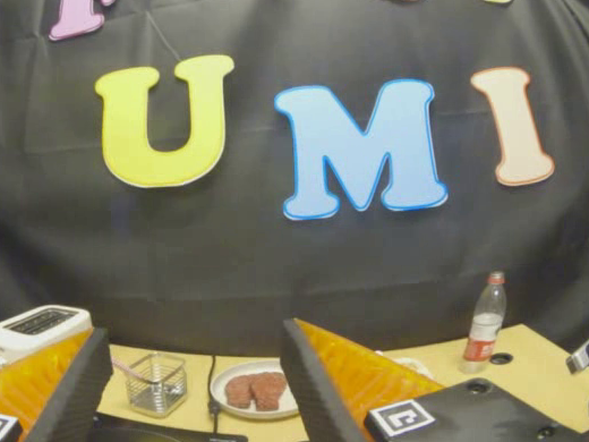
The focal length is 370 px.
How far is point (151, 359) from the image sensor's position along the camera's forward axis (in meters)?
0.621

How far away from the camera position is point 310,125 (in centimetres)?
80.5

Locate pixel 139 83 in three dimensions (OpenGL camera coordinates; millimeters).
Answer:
(-371, 388, -775)

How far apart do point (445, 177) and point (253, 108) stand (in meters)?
0.497

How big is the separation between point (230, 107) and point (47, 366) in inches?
31.15

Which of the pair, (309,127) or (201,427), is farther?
(309,127)

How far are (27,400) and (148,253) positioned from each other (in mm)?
779

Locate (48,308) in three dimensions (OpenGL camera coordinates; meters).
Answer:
(-0.486, -0.230, -0.605)

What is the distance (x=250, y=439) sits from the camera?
500 mm

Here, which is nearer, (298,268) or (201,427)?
(201,427)

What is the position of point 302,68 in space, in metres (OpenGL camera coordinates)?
(0.038, 0.405, -0.799)

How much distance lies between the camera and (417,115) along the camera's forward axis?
0.809 meters

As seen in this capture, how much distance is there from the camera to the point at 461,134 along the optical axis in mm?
811

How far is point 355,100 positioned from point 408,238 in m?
0.379

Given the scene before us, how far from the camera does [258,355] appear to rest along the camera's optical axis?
83.2 centimetres

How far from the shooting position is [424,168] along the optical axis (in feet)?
2.673

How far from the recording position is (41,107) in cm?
76.3

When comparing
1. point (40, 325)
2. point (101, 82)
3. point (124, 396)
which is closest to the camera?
point (40, 325)

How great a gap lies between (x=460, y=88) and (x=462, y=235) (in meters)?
0.400

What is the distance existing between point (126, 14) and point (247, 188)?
664 mm

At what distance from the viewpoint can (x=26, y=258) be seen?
30.61 inches

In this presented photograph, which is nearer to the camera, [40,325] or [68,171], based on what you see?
[40,325]

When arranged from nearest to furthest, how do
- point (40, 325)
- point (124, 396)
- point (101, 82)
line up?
1. point (40, 325)
2. point (124, 396)
3. point (101, 82)
